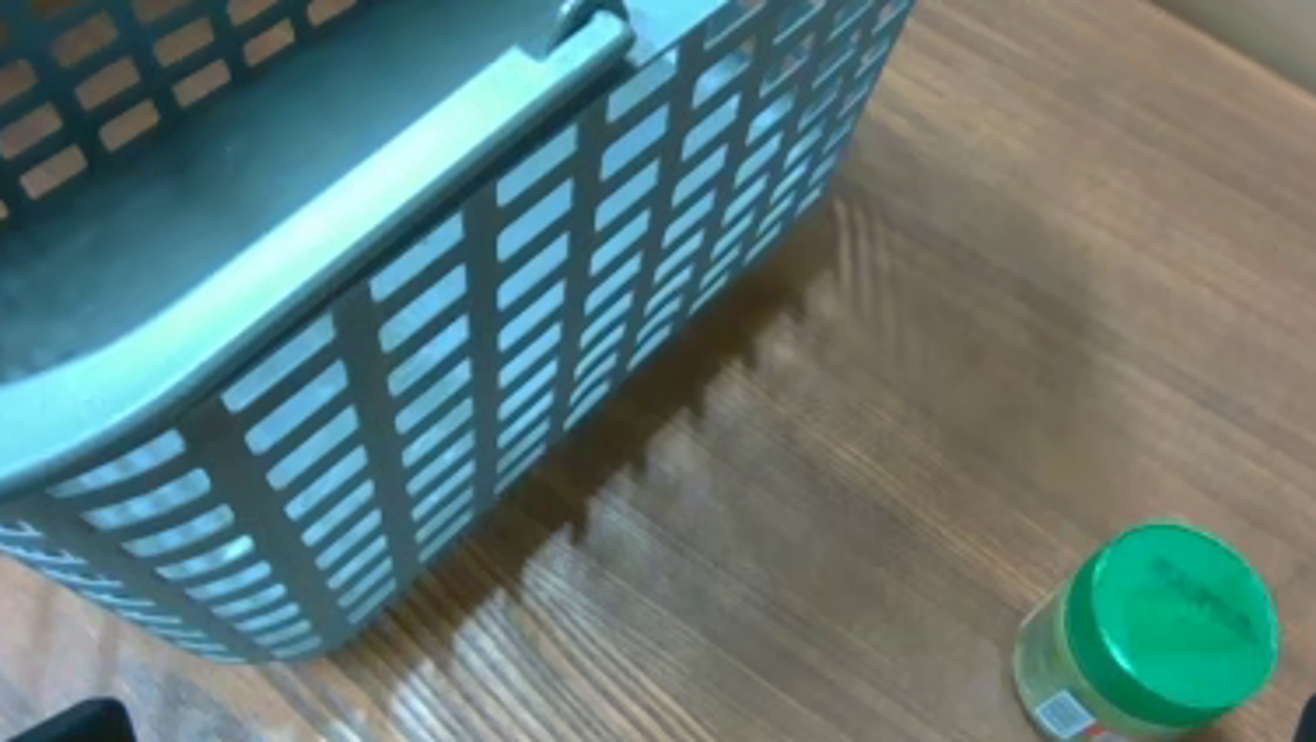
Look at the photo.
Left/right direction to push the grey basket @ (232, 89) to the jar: right.
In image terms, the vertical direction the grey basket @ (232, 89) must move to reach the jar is down.
